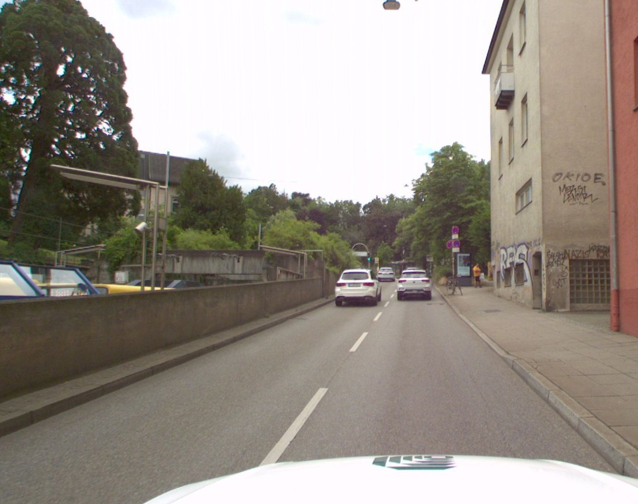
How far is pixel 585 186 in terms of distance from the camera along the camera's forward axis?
1496 centimetres

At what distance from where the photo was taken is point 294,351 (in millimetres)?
9853

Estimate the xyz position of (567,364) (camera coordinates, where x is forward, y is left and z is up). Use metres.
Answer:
(6.47, -3.56, -1.58)

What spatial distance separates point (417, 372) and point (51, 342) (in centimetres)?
479

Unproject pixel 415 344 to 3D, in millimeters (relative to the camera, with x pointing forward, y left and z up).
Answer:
(10084, -2080, -1914)

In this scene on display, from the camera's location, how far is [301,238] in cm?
2653

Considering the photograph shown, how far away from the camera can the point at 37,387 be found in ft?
21.3

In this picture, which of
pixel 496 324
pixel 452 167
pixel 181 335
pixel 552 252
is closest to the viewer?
pixel 181 335

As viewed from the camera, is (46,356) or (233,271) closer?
(46,356)

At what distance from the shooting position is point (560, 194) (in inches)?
593

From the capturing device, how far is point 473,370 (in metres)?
7.16

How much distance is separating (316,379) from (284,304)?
10645 millimetres

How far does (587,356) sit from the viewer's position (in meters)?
6.94

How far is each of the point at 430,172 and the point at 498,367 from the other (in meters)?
40.1

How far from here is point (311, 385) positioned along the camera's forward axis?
6.81 meters

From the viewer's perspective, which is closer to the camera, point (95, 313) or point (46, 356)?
point (46, 356)

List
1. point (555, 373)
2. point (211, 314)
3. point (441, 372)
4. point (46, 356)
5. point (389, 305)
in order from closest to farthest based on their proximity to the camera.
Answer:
point (555, 373), point (46, 356), point (441, 372), point (211, 314), point (389, 305)

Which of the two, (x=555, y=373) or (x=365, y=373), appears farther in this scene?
(x=365, y=373)

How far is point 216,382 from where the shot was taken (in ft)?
23.9

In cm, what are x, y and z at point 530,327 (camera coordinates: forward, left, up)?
(1118, -513, -180)

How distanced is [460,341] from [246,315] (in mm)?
6088

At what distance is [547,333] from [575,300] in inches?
218

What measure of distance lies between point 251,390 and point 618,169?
330 inches
